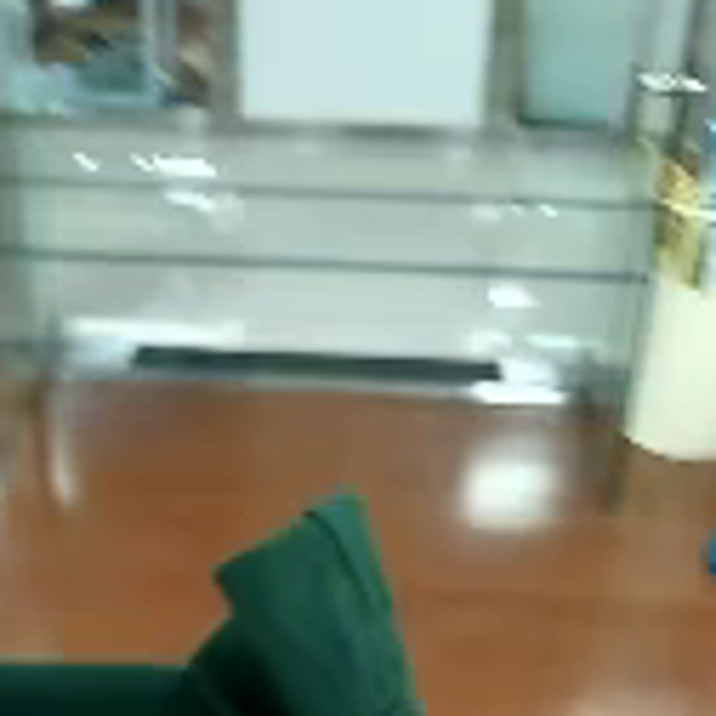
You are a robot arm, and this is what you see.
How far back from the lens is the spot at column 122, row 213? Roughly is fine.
1.3 metres
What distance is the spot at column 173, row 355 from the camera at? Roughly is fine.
1.4 metres
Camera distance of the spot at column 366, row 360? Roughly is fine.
1.4 metres
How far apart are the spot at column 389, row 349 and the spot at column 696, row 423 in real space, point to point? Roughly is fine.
0.3 metres
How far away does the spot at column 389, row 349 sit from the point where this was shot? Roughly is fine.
1.4 metres
